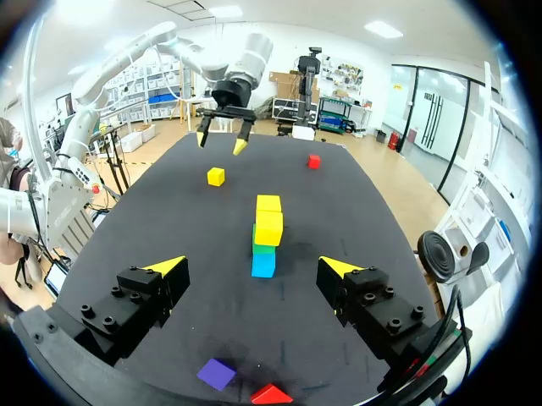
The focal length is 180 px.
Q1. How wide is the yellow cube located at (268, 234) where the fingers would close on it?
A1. Maybe 3.0 cm.

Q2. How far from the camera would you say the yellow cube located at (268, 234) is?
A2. Approximately 20.3 cm.

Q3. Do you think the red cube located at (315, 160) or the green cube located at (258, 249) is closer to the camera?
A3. The green cube is nearer.

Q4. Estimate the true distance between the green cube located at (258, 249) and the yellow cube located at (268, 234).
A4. Roughly 4.2 cm in a straight line.

